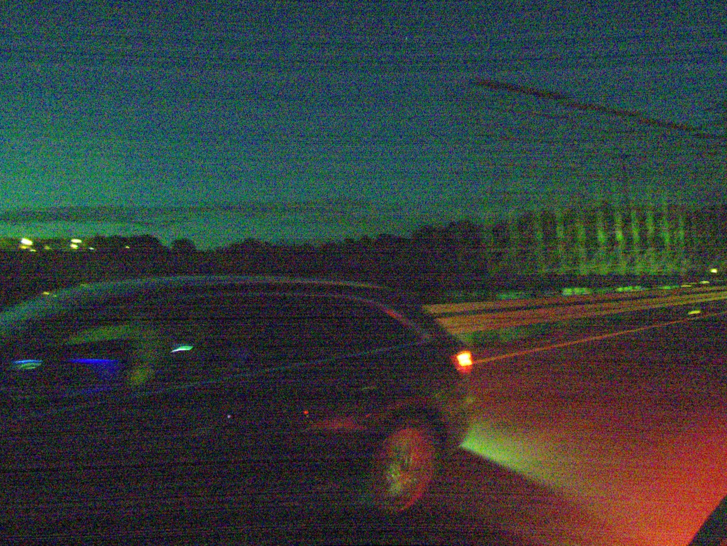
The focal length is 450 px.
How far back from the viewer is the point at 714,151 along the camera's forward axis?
4734 centimetres

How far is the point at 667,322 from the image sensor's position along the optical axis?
497 inches

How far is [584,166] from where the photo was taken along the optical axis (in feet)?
137

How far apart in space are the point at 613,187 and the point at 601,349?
1688 inches

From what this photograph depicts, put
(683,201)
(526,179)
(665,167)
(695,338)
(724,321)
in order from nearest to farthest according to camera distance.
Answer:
(695,338) < (724,321) < (526,179) < (683,201) < (665,167)

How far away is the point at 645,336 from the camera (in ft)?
33.3

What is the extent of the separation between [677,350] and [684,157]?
176 ft

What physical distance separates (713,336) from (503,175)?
29089 millimetres

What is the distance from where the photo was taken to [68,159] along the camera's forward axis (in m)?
4.64

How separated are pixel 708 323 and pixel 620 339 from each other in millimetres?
5124

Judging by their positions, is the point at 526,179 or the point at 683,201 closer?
the point at 526,179

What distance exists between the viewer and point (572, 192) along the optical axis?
36.3 m

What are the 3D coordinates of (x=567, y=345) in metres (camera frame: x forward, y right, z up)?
(8.82, 4.08, -1.38)

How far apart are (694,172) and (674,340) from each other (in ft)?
151

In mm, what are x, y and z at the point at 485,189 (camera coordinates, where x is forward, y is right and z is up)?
(32053, 8797, 5808)

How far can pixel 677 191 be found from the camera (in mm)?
48809

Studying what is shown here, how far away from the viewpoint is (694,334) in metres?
10.2

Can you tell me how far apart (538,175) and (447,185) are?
30.3 feet

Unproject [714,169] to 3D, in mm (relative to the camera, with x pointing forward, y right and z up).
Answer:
(46271, 37323, 10599)

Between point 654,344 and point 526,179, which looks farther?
point 526,179

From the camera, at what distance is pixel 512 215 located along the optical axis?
33130 mm

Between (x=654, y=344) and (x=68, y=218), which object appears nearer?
(x=68, y=218)

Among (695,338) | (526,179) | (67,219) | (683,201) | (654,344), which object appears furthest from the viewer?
(683,201)
